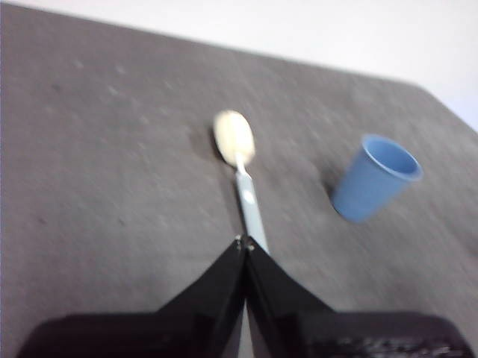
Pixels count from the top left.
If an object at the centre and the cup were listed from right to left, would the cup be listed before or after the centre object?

Before.

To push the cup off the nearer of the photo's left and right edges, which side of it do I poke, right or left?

Left.

